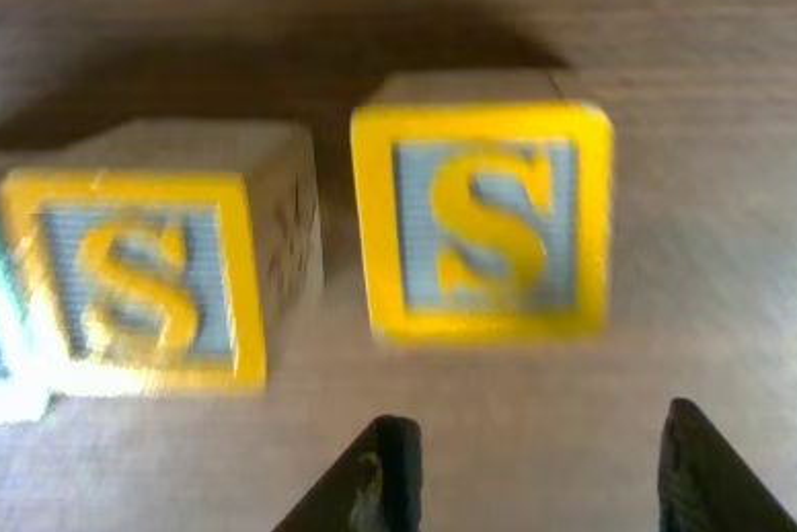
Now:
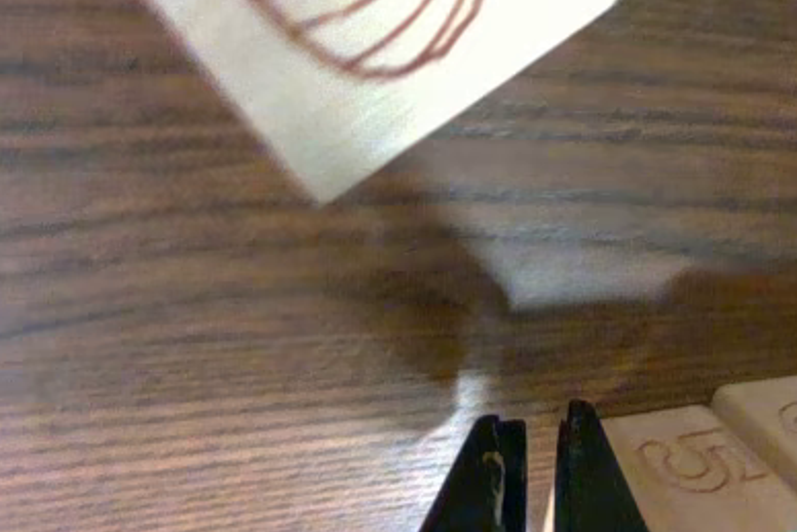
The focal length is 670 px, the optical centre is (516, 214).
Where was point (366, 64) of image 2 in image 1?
out of view
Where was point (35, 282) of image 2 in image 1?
out of view
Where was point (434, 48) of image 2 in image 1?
out of view
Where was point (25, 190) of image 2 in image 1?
out of view
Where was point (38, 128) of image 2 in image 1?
out of view
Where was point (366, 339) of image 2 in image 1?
out of view
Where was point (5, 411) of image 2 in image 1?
out of view
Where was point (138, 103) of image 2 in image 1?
out of view
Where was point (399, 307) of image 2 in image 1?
out of view
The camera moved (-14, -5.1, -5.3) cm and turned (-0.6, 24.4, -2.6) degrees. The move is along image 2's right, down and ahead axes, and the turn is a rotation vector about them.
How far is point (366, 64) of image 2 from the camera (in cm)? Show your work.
Same point in image 1: out of view, so can't triangulate
Estimated depth ≈ 5.0 cm
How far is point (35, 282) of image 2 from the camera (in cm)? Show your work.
Same point in image 1: out of view, so can't triangulate
Estimated depth ≈ 7.5 cm
